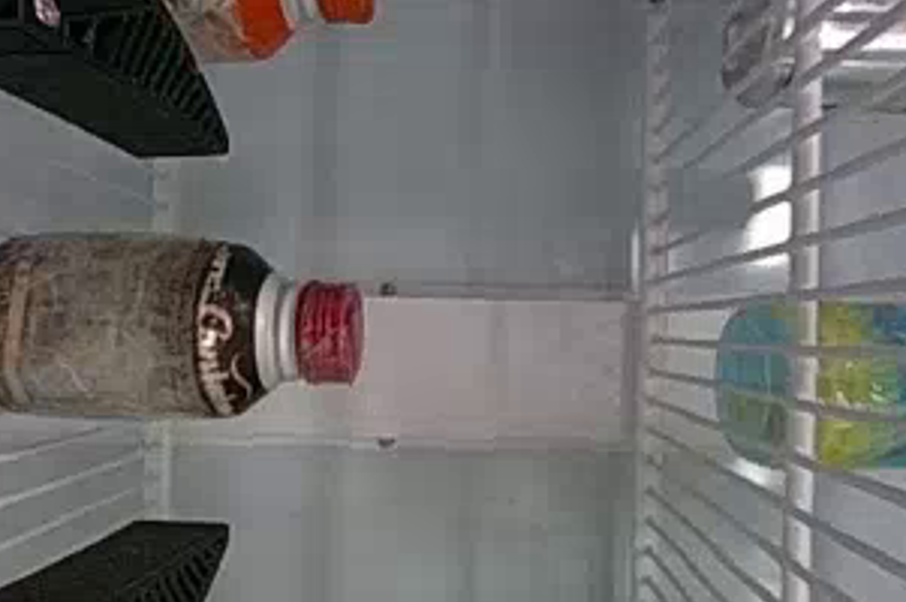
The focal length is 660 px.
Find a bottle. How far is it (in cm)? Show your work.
Location: (127, 326)
Edges: (162, 236), (162, 413)
Apparent size = 413 − 236 = 177 px
Real size ≈ 6.2 cm
Depth = focal length × real size ÷ apparent size = 660 × 6.2 ÷ 177 = 23.1 cm
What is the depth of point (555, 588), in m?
0.395
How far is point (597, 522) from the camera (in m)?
0.398
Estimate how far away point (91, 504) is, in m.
0.329
